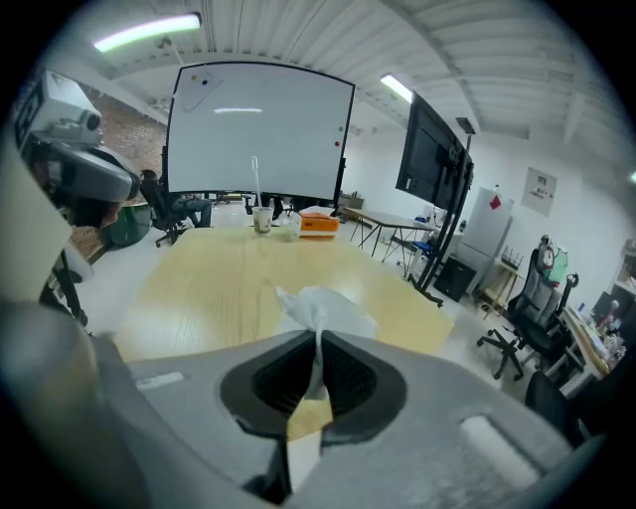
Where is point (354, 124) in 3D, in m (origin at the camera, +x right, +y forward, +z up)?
(1.005, 3.427, 3.741)

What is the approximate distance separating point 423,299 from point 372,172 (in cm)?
416.1

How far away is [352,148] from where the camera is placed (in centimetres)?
396.9

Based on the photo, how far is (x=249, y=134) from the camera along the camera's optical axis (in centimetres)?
71.9

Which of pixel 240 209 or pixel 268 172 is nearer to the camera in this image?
pixel 268 172

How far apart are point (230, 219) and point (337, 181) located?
2795mm

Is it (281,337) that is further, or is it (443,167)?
(443,167)

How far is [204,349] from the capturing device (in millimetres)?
148

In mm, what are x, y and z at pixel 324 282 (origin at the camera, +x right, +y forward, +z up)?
(12, 329, -60)

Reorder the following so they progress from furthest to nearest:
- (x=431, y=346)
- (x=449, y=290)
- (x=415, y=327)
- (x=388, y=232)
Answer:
1. (x=388, y=232)
2. (x=449, y=290)
3. (x=415, y=327)
4. (x=431, y=346)

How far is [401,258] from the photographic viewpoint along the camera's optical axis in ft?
8.123

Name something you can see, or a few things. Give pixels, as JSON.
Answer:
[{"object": "crumpled white tissue", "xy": [326, 307]}]

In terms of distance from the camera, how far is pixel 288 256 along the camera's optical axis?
400 millimetres

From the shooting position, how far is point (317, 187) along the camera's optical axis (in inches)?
39.50

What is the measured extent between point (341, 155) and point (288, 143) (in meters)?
0.366

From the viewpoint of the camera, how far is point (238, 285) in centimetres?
26.8

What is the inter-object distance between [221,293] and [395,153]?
418.3 cm

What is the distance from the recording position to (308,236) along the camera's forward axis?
561 millimetres
